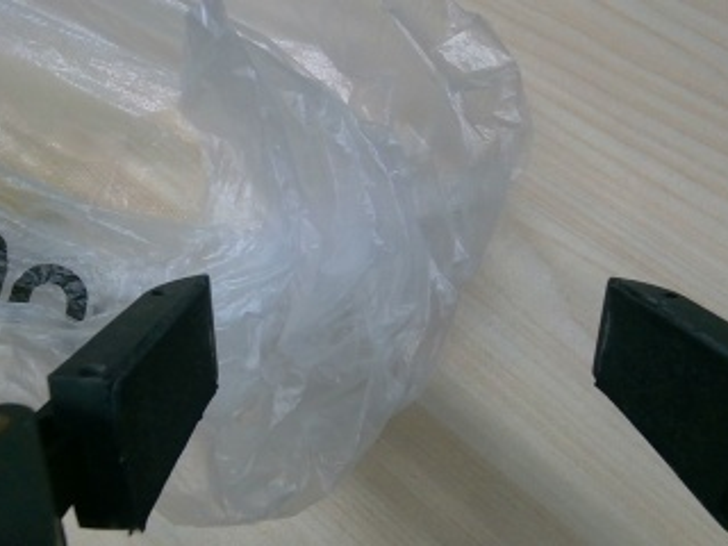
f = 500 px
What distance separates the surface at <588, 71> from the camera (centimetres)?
18.7 centimetres

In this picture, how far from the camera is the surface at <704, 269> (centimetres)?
16.3 centimetres

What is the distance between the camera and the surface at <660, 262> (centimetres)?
16.4 centimetres

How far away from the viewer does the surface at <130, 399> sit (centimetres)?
6.6 centimetres

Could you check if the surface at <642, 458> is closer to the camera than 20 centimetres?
yes

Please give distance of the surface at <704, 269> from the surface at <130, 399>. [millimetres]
174 millimetres

